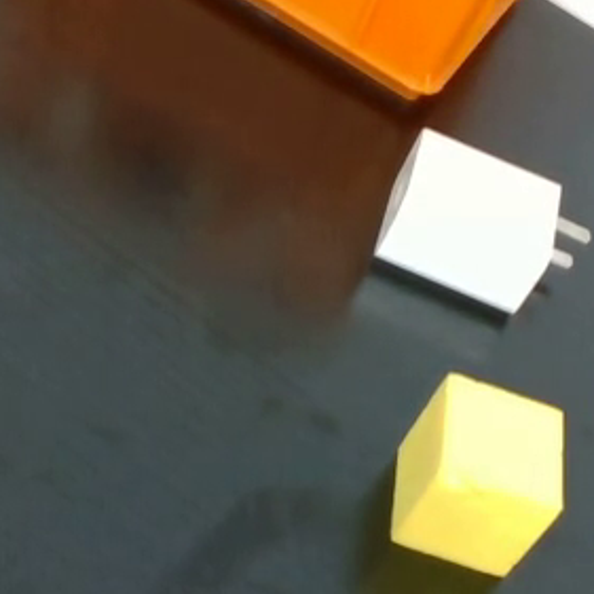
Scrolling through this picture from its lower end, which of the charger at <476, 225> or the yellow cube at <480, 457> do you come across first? the yellow cube
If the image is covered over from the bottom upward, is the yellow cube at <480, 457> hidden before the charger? yes
